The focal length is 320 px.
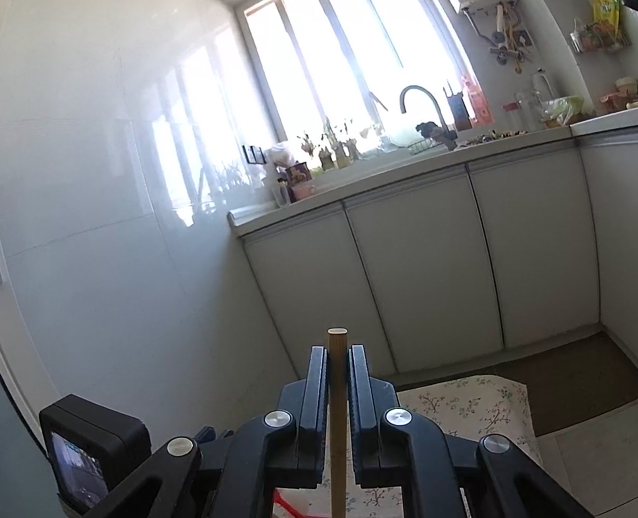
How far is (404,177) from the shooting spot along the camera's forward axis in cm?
90.9

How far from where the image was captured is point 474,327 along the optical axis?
964mm

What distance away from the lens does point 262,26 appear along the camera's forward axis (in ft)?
5.188

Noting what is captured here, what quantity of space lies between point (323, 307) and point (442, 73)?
1.321 metres

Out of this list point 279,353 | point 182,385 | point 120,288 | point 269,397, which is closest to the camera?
point 120,288

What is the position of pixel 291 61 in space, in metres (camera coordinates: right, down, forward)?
(-0.176, -1.152, 1.595)

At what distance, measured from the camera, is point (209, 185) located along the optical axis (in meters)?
1.057

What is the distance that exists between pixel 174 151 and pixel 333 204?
1.820ft

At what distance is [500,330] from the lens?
93.9 centimetres

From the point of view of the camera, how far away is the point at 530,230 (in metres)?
0.831

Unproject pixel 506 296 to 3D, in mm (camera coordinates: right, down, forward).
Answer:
(614, 119, 906)

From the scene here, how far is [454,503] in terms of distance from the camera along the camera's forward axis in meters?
0.044

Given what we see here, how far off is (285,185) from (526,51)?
4.533ft

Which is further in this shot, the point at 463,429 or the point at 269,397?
the point at 269,397

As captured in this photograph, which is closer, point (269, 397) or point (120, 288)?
point (120, 288)

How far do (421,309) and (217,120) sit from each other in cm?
108.3

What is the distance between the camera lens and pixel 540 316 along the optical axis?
0.882 m
